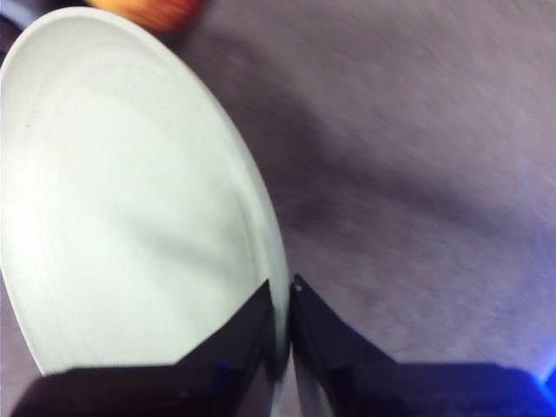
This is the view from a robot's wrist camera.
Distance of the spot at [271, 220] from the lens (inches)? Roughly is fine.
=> 4
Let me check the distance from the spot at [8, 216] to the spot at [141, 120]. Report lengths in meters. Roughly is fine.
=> 0.12
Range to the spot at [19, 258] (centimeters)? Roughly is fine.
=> 22
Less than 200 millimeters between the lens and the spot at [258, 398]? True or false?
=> True.
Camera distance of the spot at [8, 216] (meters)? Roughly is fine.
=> 0.22
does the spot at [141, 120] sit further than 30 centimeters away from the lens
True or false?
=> False.
